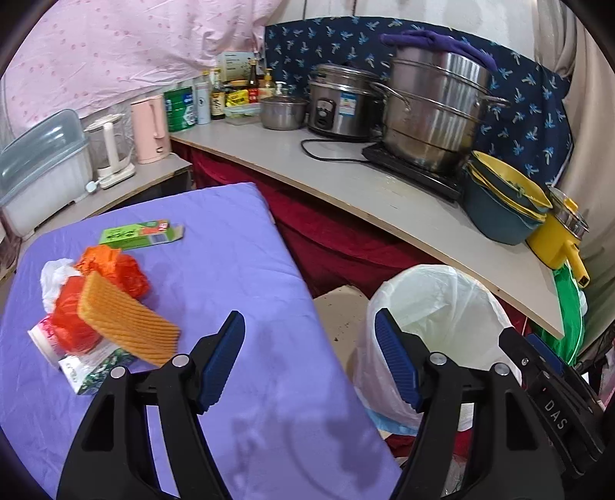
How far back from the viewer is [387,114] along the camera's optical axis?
50.2 centimetres

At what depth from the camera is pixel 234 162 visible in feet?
2.08

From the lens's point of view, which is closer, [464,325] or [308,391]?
[308,391]

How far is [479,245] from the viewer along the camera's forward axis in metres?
0.39

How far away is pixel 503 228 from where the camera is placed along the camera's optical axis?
0.37m

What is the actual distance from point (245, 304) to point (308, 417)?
0.16 metres

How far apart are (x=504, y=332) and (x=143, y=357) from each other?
313mm

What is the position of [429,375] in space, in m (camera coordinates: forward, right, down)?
(0.066, 0.042, 0.044)

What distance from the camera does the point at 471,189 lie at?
1.409ft

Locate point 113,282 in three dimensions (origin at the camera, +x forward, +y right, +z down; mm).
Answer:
(204, -227, 38)

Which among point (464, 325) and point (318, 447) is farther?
point (464, 325)

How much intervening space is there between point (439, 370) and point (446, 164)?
22.95 inches

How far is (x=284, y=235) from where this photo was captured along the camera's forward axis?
27.57 inches

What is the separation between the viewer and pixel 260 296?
30.8 cm

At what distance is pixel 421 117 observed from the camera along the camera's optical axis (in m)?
0.43

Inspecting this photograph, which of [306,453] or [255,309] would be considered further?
[255,309]

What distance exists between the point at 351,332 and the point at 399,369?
0.48m

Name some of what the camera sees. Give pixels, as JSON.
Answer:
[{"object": "printed packet", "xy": [92, 369]}]
